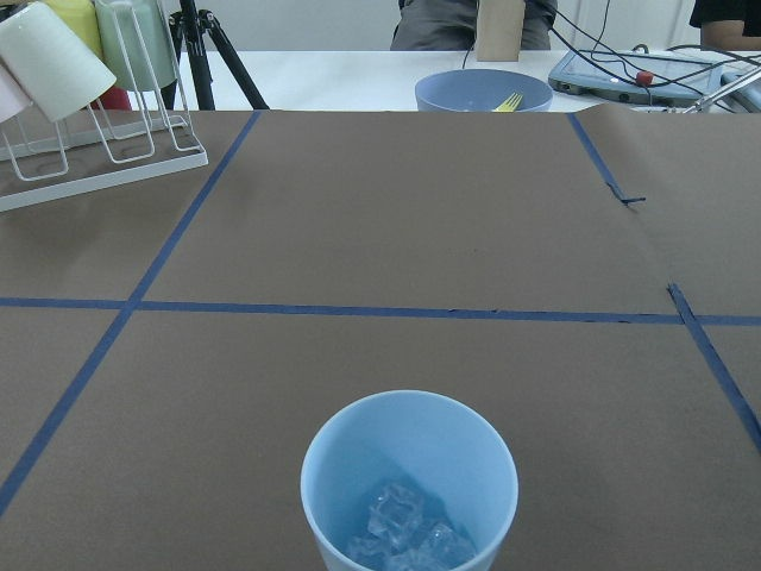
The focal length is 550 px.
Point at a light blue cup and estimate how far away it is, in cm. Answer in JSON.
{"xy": [397, 434], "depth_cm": 23.3}
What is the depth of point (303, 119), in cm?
69.2
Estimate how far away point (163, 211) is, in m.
0.52
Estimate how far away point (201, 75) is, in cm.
81.3
